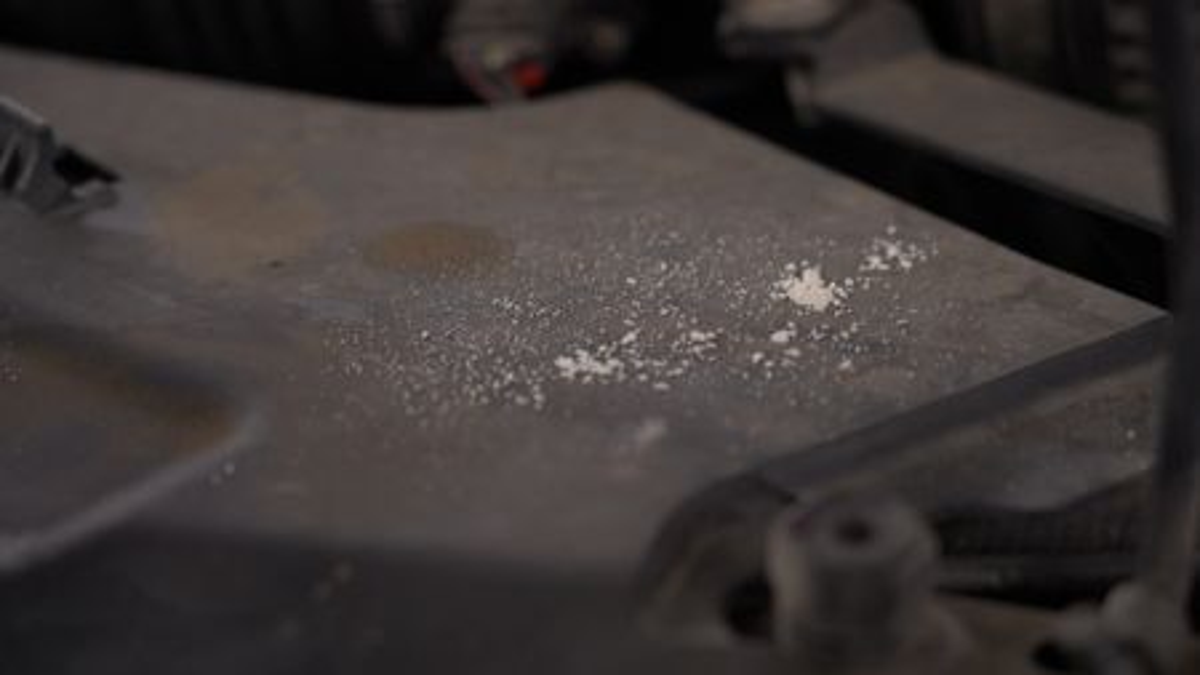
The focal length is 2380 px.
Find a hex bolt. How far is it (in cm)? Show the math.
Pixel: (852, 580)
Endpoints: (774, 609), (937, 550)
Apparent size = sqrt((937 - 774)^2 + (609 - 550)^2) = 173 px
Physical size ≈ 1.8 cm
Depth = focal length * physical size / apparent size = 2380 * 1.8 / 173 = 24.8 cm
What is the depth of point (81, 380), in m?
0.305
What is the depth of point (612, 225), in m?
0.326
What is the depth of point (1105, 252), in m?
0.332
